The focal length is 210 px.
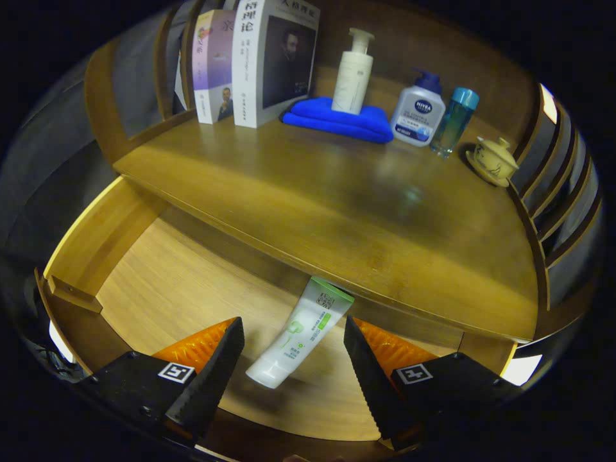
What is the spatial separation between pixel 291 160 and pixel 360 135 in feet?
0.335

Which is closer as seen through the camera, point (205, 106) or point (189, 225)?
point (205, 106)

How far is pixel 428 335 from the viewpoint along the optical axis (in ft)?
0.673

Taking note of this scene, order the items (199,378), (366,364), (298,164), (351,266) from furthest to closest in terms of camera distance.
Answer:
(298,164) → (351,266) → (366,364) → (199,378)

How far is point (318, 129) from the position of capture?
224mm

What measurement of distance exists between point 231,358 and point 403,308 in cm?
11.1

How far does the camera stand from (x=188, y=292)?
20.8 cm

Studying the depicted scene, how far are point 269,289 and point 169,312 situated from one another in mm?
128

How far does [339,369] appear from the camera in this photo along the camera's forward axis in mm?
175

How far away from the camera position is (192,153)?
17.6 centimetres

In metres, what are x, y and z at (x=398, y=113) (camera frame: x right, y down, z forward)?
(0.117, -0.175, 0.213)

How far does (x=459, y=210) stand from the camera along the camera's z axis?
6.52 inches

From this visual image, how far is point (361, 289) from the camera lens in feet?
0.361

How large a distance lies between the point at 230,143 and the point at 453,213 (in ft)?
0.764

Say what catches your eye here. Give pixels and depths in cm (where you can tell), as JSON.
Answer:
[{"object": "small lidded cup", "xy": [493, 162]}, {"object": "countertop", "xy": [333, 199], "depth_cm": 15.0}, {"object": "wooden drawer", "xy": [96, 244]}, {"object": "white-and-blue pump bottle", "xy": [418, 112], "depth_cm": 19.4}, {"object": "teal bottle", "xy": [454, 122], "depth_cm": 18.6}, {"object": "white pump bottle", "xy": [352, 74]}]

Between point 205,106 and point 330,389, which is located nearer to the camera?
point 330,389

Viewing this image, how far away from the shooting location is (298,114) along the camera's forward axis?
8.45 inches

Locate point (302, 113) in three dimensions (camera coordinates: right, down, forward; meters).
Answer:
(-0.005, -0.161, 0.213)
